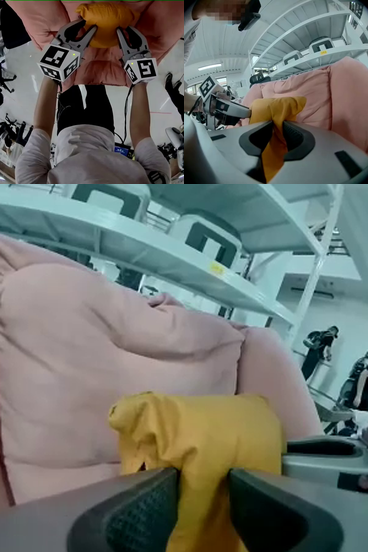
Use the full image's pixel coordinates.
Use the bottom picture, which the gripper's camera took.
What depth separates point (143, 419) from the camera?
0.116 metres

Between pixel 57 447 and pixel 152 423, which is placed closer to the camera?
pixel 152 423

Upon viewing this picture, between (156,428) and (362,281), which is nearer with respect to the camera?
(156,428)

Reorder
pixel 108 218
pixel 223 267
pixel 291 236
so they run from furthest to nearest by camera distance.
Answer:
1. pixel 291 236
2. pixel 223 267
3. pixel 108 218

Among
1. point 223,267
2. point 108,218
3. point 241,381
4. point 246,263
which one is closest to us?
point 241,381

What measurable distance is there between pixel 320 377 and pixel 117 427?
4.865 m

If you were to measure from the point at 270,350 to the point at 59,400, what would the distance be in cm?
38.1

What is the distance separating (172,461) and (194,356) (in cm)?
16.9

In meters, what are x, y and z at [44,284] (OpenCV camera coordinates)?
(-0.134, -0.081, 0.151)

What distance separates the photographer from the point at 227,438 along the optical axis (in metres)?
0.111

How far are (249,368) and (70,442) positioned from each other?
1.057 feet

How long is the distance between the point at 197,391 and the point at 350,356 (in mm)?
4966

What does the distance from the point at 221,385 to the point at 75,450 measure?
0.743ft

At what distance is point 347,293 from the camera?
10.843 feet

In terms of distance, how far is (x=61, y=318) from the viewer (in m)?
0.156

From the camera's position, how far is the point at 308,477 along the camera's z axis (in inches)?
4.74

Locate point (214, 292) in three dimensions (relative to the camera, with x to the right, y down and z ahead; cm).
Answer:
(16.8, -44.1, 103.1)

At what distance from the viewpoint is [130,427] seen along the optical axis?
0.117 meters

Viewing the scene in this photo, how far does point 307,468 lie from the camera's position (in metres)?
0.121

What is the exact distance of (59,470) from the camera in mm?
164

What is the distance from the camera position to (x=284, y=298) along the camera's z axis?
478.5 centimetres

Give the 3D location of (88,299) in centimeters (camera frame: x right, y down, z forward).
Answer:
(-9.5, -6.8, 17.3)
